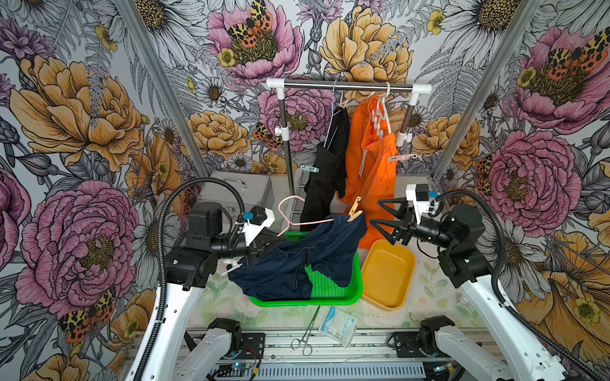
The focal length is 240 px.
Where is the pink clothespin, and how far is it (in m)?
(391, 158), 0.674 m
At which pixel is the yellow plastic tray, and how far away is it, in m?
(388, 267), 0.930 m
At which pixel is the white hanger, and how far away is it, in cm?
(383, 97), 71.4 cm
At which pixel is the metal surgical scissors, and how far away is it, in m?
(307, 350), 0.748 m
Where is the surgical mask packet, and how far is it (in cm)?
(339, 325), 78.9 cm
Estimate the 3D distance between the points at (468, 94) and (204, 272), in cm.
110.6
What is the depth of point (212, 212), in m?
0.492
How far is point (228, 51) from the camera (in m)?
0.836
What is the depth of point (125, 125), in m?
0.729
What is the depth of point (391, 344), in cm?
76.3
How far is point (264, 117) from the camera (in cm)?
102.4
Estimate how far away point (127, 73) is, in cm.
75.1
